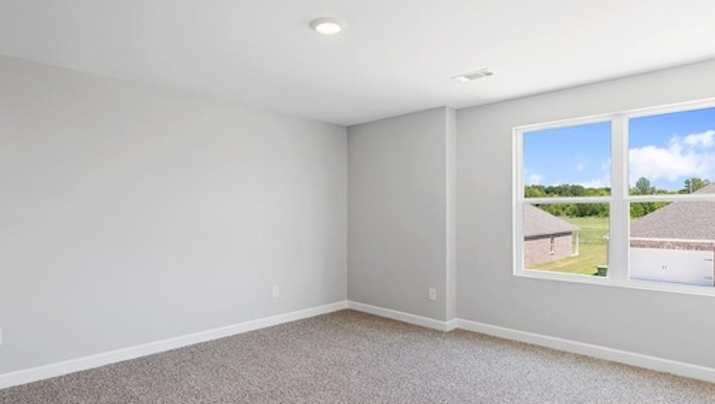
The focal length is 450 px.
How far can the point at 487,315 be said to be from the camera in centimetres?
447

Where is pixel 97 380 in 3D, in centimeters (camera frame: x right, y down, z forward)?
(-188, 129, 316)

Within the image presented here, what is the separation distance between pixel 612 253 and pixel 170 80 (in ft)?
13.0

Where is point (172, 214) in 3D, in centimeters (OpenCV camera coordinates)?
(-167, 12, 398)

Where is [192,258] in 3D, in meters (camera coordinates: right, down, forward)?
(-1.54, 0.53, 4.10)

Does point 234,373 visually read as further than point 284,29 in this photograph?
Yes

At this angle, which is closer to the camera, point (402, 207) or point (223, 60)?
point (223, 60)

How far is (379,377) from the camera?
327 cm

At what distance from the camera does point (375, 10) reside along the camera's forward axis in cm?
247

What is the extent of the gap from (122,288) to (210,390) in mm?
1274

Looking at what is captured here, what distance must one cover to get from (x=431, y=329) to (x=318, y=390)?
187 centimetres

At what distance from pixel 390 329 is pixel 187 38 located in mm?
3242

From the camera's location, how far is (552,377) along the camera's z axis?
3275 mm

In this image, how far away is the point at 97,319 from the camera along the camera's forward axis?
348 cm

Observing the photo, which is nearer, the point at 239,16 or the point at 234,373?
the point at 239,16

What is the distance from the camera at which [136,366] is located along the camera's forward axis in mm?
3459

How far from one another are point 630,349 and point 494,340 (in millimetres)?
1102

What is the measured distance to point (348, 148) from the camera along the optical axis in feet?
18.3

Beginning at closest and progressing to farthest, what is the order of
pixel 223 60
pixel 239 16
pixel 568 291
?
pixel 239 16, pixel 223 60, pixel 568 291

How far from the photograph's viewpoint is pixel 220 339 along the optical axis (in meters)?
4.18

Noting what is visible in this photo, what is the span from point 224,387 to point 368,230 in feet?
8.73

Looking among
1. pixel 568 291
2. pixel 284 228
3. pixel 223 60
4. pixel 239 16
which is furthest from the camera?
pixel 284 228

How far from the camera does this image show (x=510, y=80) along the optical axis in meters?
3.73
